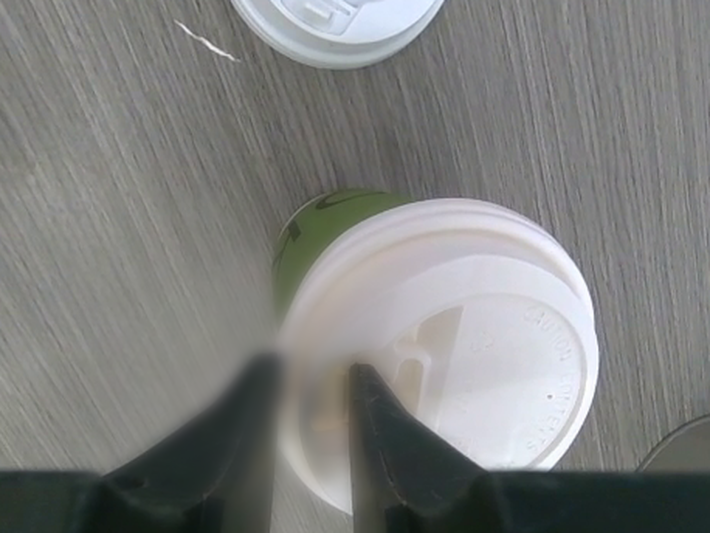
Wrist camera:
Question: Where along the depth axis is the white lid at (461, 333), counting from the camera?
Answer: 13.9 cm

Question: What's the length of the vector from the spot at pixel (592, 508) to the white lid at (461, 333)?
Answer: 10.6 cm

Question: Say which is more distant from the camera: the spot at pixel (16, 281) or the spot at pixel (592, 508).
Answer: The spot at pixel (16, 281)

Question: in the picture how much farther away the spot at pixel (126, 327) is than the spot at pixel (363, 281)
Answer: 11.0 cm

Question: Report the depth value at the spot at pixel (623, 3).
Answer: 26.2 cm

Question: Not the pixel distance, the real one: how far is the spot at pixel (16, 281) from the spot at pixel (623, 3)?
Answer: 26.8 cm

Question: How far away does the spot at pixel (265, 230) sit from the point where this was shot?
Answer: 24.6 cm

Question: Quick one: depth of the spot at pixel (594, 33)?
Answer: 26.2 cm

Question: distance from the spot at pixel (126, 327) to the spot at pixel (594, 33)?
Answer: 22.8 cm

